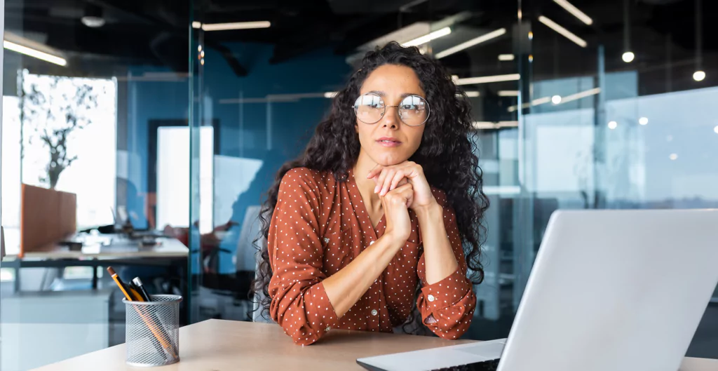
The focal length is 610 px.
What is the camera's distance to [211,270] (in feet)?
12.1

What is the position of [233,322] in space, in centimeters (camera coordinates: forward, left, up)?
(138, 28, -31)

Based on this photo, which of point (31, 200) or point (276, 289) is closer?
point (276, 289)

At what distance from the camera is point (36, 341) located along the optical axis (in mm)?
3342

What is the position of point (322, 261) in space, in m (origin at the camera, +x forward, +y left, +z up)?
(1.55, 0.09, -0.19)

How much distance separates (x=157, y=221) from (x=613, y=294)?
3245 millimetres

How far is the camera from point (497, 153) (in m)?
3.67

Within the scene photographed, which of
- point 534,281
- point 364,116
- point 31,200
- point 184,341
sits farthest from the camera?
point 31,200

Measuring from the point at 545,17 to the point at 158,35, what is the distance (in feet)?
7.52

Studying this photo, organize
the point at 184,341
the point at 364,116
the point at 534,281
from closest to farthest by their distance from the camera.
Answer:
1. the point at 534,281
2. the point at 184,341
3. the point at 364,116

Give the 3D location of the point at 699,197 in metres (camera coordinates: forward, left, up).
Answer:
(3.37, -1.88, -0.07)

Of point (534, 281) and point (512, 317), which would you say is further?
point (512, 317)

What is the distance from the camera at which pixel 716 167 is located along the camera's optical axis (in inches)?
132

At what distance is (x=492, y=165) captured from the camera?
12.1 ft

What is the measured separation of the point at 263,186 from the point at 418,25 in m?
1.35

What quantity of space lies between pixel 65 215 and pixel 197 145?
83cm

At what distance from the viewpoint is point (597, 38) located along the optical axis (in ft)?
11.6

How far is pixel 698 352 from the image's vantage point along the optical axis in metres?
3.34

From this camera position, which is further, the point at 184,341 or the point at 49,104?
the point at 49,104

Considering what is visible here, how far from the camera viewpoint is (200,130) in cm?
364

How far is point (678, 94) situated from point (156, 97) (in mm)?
2983

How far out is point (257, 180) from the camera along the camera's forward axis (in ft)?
12.2

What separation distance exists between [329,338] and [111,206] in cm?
267
